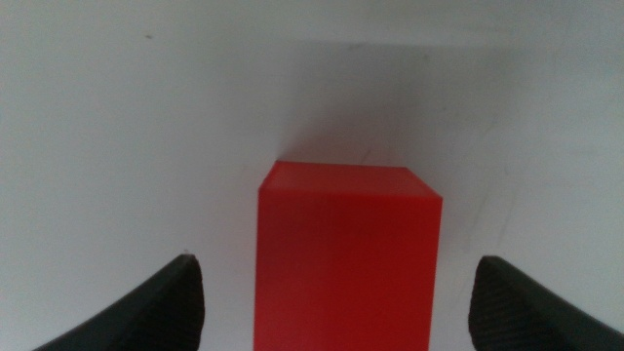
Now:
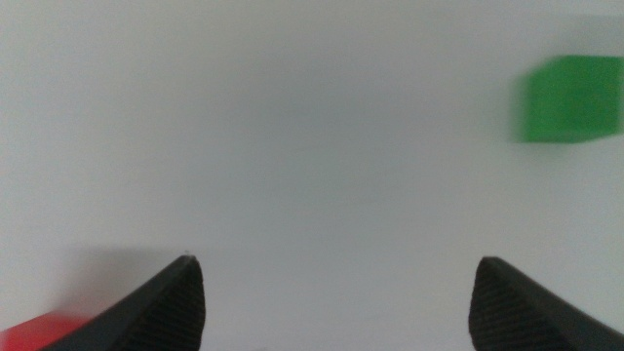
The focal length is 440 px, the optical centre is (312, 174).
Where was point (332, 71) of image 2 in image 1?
out of view
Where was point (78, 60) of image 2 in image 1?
out of view
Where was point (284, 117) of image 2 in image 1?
out of view
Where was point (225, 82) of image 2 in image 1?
out of view
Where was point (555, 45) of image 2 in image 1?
out of view
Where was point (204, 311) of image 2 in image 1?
on the gripper
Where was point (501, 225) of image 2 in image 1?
out of view
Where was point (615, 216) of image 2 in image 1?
out of view
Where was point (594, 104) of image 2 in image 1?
out of view
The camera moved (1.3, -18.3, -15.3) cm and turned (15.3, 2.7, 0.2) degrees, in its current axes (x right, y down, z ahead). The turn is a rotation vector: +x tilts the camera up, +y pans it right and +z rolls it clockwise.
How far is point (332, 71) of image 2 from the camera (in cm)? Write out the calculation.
Same point in image 1: out of view, so can't triangulate
Depth ≈ 32.8 cm
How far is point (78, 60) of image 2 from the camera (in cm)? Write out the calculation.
Same point in image 1: out of view, so can't triangulate
Depth ≈ 31.8 cm
